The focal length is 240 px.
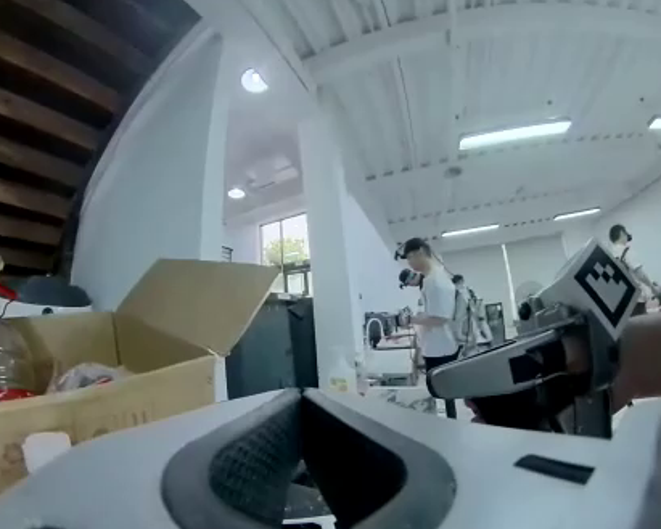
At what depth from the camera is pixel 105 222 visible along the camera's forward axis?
1.128m

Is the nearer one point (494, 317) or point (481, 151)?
point (481, 151)

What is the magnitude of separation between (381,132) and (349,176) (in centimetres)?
56.6

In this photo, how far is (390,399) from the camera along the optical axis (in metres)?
1.115

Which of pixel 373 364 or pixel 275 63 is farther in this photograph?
pixel 373 364

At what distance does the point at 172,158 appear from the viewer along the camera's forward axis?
0.884m

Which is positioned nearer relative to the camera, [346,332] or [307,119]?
[346,332]

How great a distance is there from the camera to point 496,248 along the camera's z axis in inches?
214.49

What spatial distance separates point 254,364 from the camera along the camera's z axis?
3.242 feet

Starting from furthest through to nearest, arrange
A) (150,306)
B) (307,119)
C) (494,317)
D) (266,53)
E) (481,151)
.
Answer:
(494,317), (481,151), (307,119), (266,53), (150,306)

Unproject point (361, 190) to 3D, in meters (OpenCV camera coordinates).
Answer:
(0.414, -0.978, 3.165)

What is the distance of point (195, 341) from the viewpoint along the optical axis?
1.494 ft

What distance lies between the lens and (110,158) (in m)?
1.321

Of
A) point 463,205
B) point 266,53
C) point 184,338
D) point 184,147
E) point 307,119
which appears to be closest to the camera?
point 184,338

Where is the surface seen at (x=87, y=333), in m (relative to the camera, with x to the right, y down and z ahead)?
(-0.757, 0.219, 0.526)

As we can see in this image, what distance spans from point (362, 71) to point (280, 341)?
2.005m

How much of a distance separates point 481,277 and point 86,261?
687.3 cm

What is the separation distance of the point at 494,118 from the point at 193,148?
275.3 cm

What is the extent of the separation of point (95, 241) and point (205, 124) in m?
1.166

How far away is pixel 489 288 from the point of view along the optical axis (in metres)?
5.406

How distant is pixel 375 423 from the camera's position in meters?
0.074

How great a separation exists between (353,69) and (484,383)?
1.883 meters

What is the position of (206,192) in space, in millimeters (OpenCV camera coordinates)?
(-428, -259, 764)
